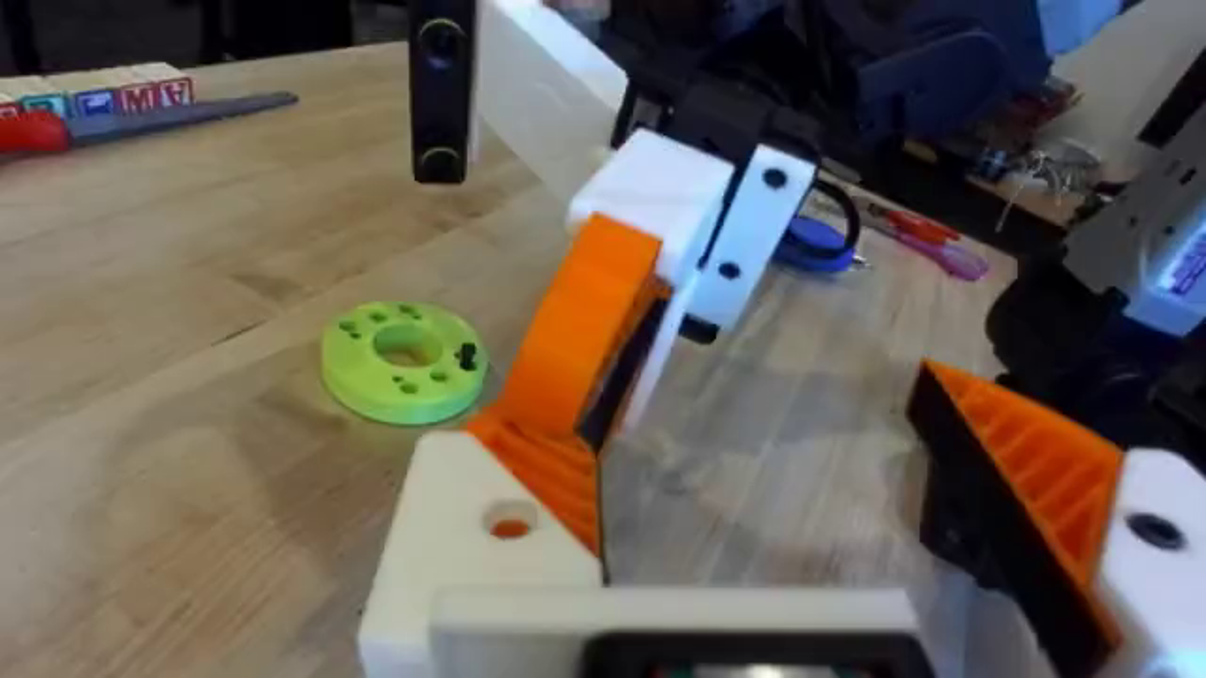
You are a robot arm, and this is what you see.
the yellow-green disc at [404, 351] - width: 8.7 centimetres.
